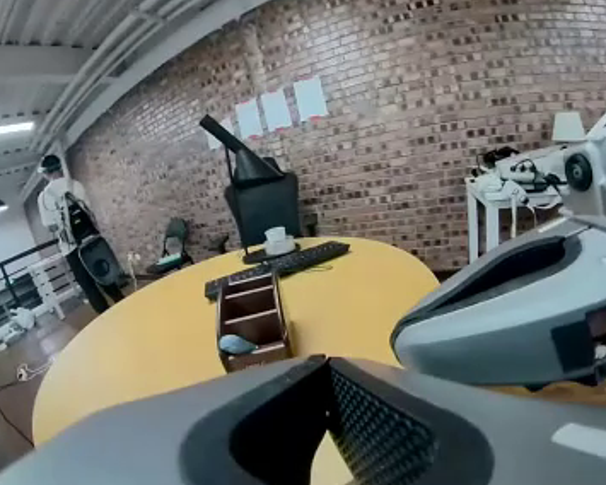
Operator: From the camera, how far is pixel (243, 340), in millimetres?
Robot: It's 348 millimetres away.
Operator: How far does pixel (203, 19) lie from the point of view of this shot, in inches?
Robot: Depth: 69.4 inches.
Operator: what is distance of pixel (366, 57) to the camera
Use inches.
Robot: 58.3 inches, roughly.
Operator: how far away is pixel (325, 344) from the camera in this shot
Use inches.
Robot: Estimated at 16.5 inches.
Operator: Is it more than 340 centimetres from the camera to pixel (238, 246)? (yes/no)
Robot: no
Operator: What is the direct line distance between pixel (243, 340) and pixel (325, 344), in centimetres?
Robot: That's roughly 14.5 centimetres.
